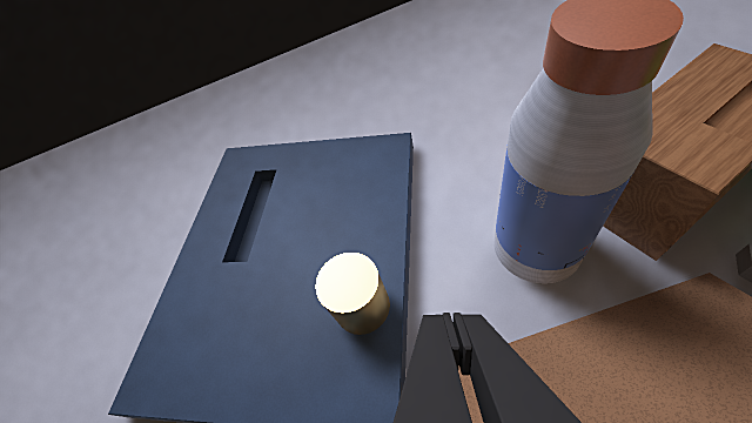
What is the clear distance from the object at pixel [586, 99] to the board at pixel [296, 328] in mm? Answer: Roughly 46 millimetres
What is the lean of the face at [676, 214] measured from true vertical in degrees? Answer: Roughly 0°
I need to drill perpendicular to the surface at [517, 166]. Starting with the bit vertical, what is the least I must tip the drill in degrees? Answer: Roughly 90°
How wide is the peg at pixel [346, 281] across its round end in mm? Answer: Roughly 27 millimetres
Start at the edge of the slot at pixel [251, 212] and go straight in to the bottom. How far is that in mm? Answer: Roughly 11 millimetres
